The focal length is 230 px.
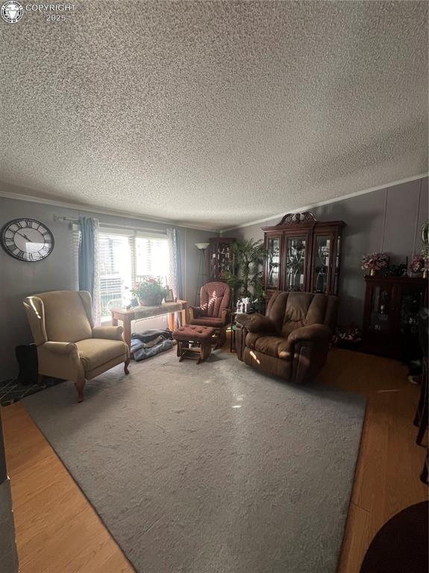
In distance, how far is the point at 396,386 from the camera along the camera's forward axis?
2637 millimetres

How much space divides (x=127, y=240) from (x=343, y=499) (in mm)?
4074

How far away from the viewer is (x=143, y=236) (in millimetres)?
4211

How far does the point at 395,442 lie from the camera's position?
1816mm

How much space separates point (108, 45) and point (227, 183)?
185cm

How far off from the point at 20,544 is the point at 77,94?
234 centimetres

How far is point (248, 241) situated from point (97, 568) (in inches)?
185

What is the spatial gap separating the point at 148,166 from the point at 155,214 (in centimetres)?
192

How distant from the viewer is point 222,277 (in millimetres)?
4953

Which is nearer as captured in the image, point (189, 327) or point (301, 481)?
point (301, 481)

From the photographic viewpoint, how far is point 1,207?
261 cm

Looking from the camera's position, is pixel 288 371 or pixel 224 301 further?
pixel 224 301

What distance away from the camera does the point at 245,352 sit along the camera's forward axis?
297 centimetres

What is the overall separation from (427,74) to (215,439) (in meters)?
2.75

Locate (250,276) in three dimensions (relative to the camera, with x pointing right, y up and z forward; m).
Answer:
(0.78, 0.22, 5.05)

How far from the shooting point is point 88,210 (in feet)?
11.1

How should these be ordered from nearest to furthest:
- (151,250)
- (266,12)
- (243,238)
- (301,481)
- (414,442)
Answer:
(266,12) → (301,481) → (414,442) → (151,250) → (243,238)

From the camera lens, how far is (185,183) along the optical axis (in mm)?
2686

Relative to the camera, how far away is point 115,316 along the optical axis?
345 cm

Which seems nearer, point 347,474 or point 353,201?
point 347,474

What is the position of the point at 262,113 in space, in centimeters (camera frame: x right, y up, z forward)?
(32, 115, 154)

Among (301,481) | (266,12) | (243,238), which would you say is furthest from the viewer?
(243,238)

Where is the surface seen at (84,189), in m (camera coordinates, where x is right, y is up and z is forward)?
(-1.49, 1.12, 2.68)
